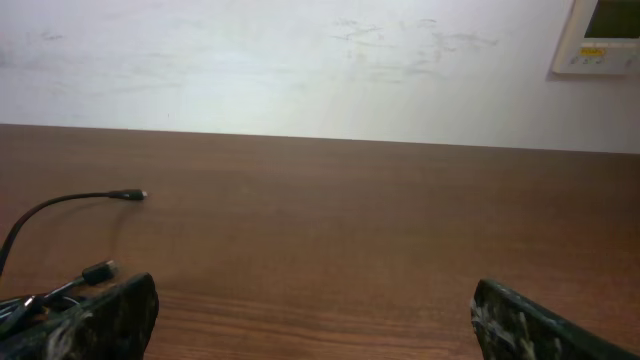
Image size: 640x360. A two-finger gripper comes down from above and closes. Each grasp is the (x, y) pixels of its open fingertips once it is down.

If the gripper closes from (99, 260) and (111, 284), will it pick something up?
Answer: Yes

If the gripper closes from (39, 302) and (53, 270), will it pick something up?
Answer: No

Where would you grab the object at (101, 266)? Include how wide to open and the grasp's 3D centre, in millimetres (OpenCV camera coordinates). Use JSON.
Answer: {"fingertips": [[98, 259], [104, 290]], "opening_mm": 50, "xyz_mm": [-213, 94, 318]}

